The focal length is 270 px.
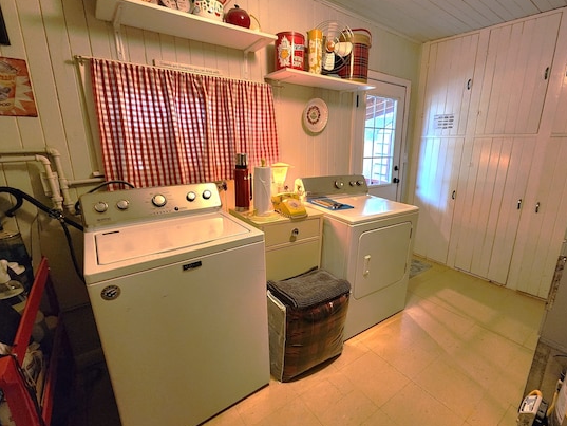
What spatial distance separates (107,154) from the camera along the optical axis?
163 centimetres

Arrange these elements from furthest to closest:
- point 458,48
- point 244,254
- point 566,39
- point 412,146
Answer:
point 412,146 → point 458,48 → point 566,39 → point 244,254

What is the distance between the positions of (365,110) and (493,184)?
1.50 meters

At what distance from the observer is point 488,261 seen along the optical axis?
9.05ft

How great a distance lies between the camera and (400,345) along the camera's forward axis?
6.44 ft

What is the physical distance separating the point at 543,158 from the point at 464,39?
4.64 feet

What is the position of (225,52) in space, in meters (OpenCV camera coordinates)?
(-0.39, -1.11, 1.92)

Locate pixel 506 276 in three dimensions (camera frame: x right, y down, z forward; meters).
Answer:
(2.29, 0.65, 2.64)

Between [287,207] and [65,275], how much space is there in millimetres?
1353

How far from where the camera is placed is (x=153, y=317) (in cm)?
117

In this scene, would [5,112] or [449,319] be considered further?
[449,319]

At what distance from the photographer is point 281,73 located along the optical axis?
198cm

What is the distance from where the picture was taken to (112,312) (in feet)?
3.56

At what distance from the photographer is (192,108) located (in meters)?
1.83

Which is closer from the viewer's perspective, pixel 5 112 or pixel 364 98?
pixel 5 112

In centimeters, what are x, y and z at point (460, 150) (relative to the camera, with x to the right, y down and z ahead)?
(193, -68, 283)

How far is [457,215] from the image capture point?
2.96 m

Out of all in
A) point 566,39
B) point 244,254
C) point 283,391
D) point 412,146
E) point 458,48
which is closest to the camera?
point 244,254

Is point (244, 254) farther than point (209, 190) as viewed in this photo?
No

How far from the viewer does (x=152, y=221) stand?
5.10 ft

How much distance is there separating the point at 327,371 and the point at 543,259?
2297 mm

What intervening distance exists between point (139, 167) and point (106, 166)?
17 centimetres

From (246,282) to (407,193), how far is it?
2.82m
